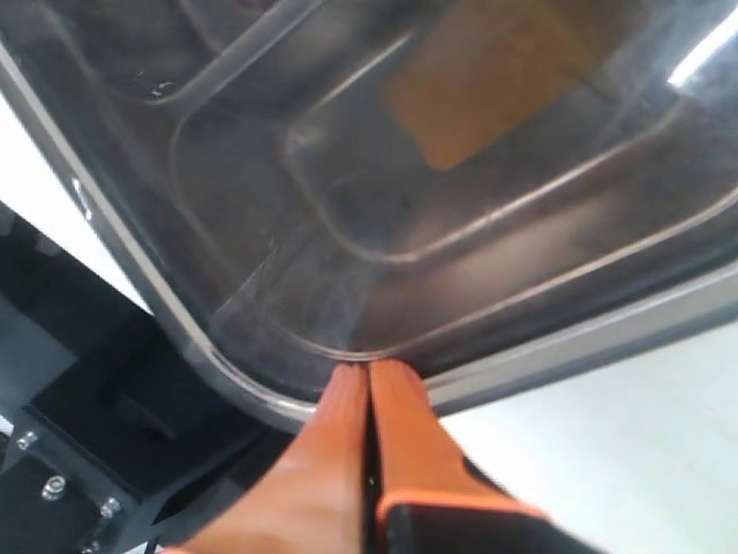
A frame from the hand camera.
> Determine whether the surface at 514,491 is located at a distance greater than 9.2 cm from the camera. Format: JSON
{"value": true}
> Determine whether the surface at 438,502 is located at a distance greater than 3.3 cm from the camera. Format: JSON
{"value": true}
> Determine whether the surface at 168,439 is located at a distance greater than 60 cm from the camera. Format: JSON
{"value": false}
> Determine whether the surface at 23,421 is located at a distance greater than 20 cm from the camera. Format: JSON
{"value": true}
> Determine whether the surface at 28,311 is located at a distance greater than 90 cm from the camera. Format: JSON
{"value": false}
